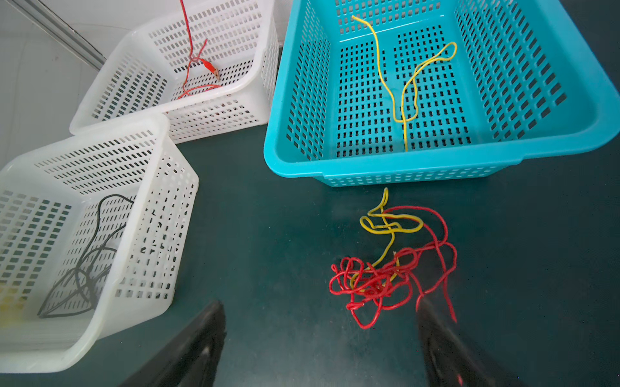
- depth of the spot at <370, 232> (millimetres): 254
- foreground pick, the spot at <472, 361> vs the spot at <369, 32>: spot at <472, 361>
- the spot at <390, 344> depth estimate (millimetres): 207
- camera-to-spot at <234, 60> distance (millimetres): 476
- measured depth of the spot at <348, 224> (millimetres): 266
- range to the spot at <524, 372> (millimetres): 175
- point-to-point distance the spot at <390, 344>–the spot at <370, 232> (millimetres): 103
